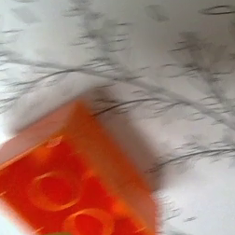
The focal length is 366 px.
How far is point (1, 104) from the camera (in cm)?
11.5
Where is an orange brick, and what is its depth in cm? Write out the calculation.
Pixel: (72, 187)
Edges: (35, 231), (126, 156)
Apparent size = √((126 - 35)² + (231 - 156)²) = 118 px
Physical size ≈ 3.6 cm
Depth = focal length × physical size / apparent size = 366 × 3.6 / 118 = 11.2 cm
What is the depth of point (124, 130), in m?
0.120
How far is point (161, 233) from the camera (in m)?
0.141
